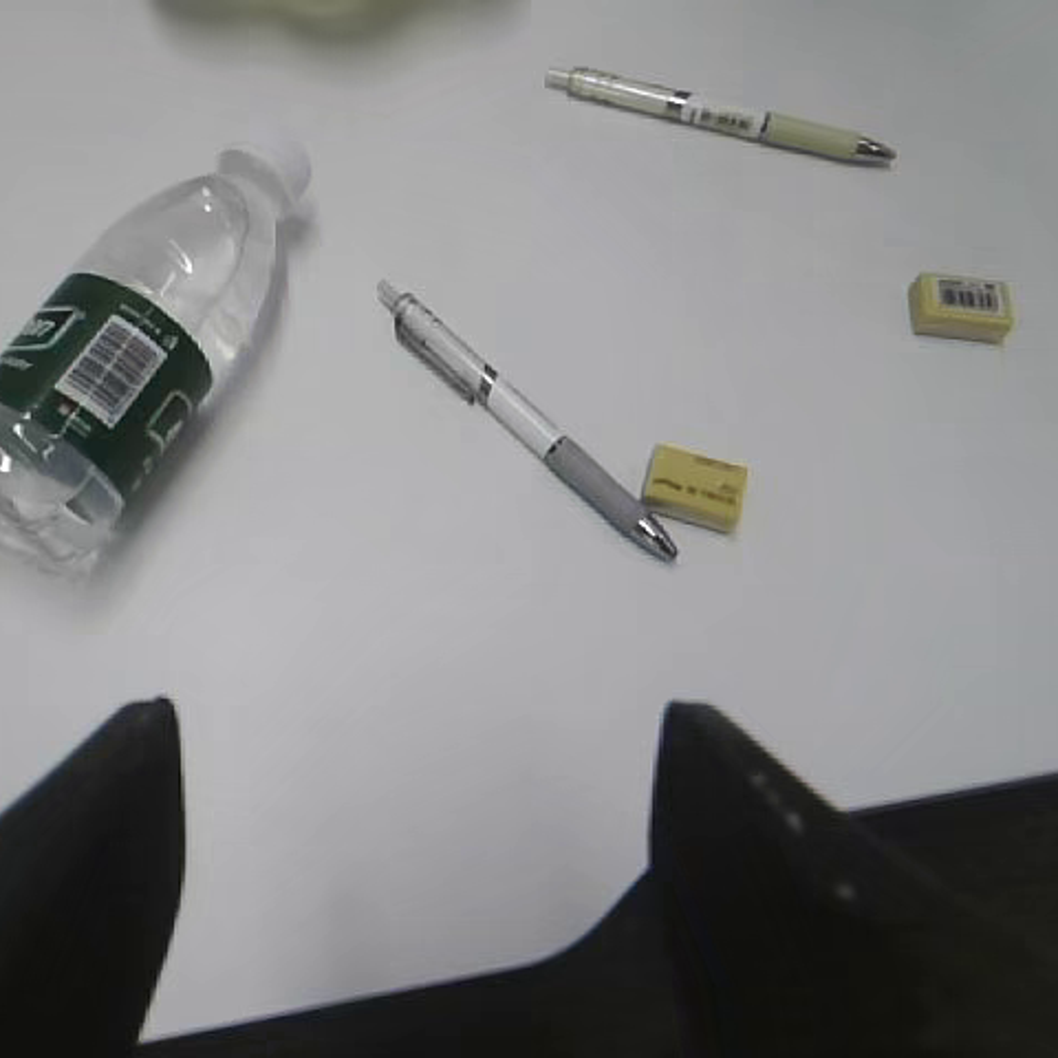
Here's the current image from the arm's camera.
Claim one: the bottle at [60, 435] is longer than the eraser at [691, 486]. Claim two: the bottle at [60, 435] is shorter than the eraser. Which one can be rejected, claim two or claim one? claim two
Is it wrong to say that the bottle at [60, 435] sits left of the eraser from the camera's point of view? no
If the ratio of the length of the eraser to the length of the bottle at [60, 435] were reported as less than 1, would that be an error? no
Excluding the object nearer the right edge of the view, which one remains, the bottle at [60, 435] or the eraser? the bottle
